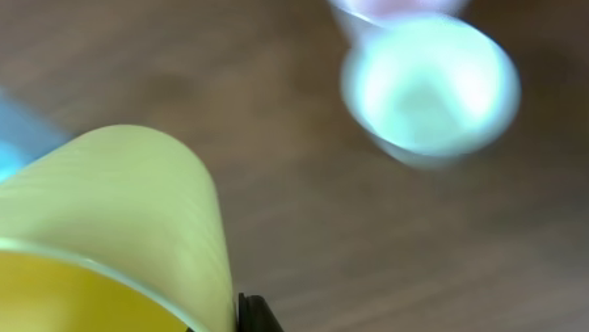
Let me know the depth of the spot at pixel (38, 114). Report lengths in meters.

0.390 m

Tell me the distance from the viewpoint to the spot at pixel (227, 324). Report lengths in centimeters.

7.5 cm

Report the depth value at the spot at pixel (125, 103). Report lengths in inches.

14.6 in

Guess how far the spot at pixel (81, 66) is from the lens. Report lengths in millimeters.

390 mm

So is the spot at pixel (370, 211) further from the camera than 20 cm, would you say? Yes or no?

yes

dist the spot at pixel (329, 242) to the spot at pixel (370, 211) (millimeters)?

36 mm

